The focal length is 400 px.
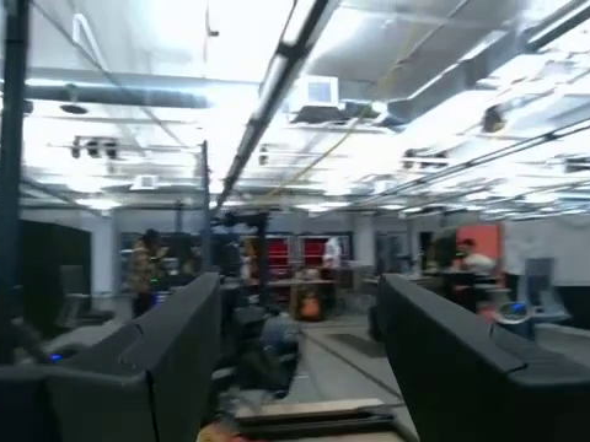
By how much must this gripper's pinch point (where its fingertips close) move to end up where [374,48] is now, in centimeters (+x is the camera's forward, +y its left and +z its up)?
(315.2, -62.8, 141.0)

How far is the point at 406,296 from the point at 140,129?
4.75m

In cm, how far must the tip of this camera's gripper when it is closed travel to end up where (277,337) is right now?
60.1

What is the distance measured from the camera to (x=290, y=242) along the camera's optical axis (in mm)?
5038

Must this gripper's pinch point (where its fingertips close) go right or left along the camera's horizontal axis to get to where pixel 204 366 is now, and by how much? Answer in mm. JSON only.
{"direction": "left", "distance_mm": 23}

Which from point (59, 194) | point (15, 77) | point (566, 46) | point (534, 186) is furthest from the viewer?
point (534, 186)

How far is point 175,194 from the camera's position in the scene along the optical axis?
181.66 inches

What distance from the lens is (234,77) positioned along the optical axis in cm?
359.1

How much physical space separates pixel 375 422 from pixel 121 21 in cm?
319.9

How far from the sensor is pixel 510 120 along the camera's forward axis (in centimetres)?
416.2

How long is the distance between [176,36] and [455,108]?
270.6cm

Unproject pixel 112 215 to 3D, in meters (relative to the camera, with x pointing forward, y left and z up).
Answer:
(4.470, 2.110, 0.065)

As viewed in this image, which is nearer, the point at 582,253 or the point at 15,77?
the point at 15,77

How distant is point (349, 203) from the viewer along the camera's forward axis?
17.134 ft

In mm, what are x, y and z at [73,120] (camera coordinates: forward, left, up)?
(4138, 2399, 1084)

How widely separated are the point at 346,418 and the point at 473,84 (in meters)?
3.32

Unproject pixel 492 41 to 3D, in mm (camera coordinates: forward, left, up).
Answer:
(3274, -1561, 1434)

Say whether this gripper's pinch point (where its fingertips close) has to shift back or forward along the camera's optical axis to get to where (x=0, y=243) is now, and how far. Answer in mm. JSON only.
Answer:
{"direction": "forward", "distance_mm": 538}

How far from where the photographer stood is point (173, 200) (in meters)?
4.60

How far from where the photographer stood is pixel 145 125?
14.149 feet

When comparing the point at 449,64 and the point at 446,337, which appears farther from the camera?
the point at 449,64

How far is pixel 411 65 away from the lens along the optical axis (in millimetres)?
3499

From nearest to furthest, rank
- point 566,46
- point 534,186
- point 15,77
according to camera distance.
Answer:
point 15,77, point 566,46, point 534,186

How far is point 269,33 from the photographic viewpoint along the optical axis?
10.188ft

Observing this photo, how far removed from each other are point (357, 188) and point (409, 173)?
0.66 m

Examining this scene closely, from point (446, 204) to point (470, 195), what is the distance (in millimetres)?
289

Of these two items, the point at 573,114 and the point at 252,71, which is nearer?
the point at 252,71
